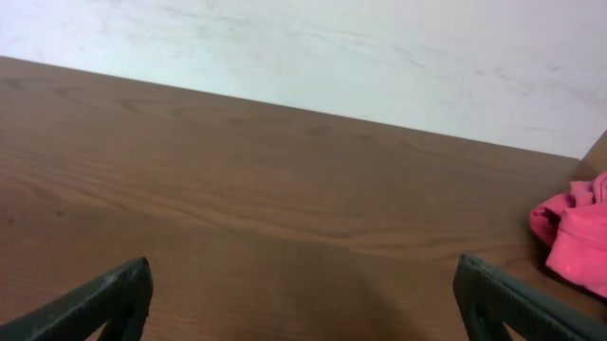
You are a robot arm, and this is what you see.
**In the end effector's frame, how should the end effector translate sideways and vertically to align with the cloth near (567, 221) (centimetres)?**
It's 27.5 cm to the right and 10.9 cm down.

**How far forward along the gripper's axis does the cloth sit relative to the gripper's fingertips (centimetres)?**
Roughly 19.5 cm.

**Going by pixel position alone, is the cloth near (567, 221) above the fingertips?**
Yes.

